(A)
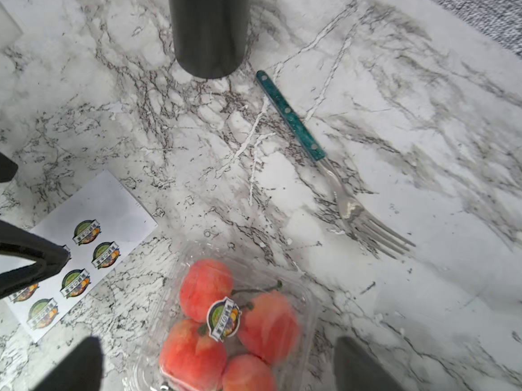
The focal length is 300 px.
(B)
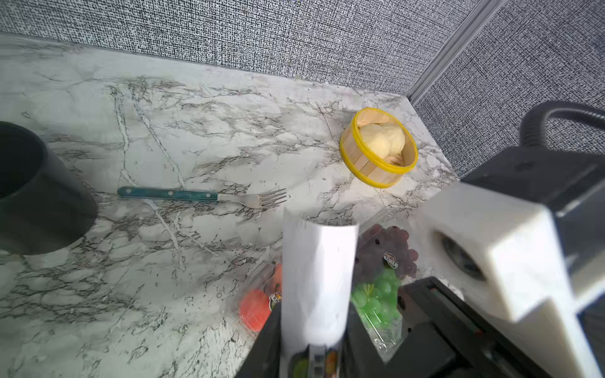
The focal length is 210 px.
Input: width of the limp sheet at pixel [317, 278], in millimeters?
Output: 23 millimeters
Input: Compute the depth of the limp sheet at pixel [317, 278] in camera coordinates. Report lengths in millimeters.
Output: I'd say 65 millimeters.
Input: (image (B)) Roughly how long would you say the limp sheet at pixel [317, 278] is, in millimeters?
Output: Roughly 37 millimeters at its longest.
